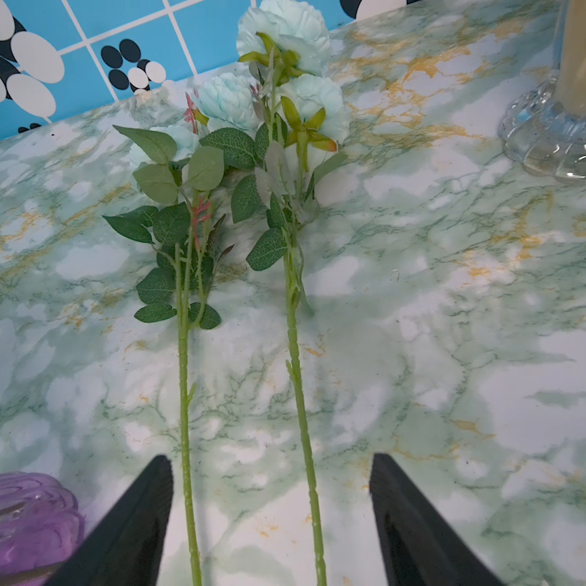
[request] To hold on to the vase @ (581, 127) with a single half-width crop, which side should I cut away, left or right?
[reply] left
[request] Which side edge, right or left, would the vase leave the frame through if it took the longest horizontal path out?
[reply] left
